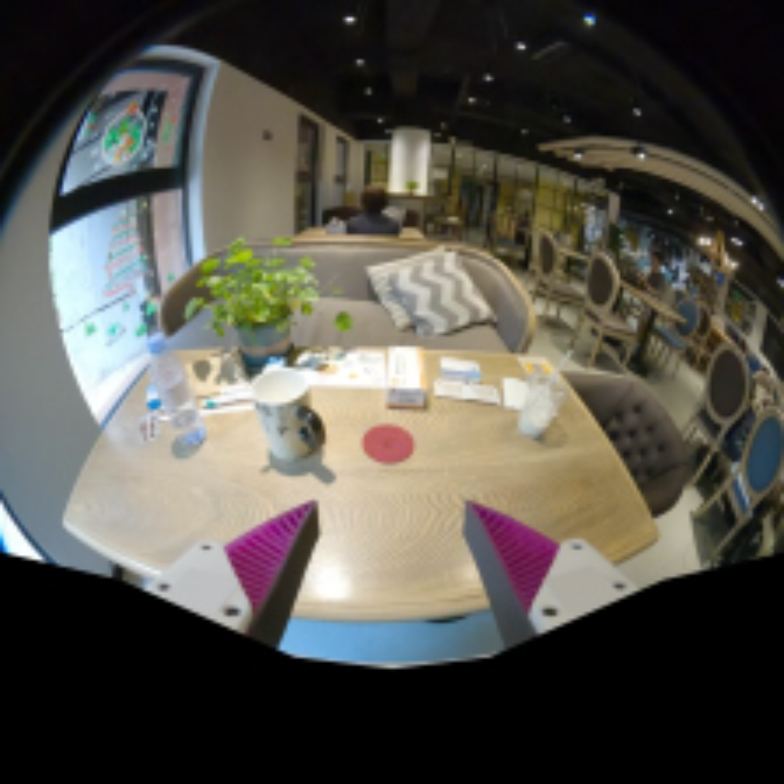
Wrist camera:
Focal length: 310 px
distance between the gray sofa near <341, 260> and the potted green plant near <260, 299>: 1.051 m
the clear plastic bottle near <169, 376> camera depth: 0.385 m
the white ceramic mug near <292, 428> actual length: 0.140 m
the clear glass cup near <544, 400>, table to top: 0.104 m
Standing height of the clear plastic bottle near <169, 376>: 0.197 m
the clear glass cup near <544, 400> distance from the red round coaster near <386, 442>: 0.297 m
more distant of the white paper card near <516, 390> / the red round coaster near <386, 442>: The white paper card
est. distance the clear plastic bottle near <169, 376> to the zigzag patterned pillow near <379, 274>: 1.232 m
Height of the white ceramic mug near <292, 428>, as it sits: 0.127 m
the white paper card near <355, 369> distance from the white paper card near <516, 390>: 0.380 m
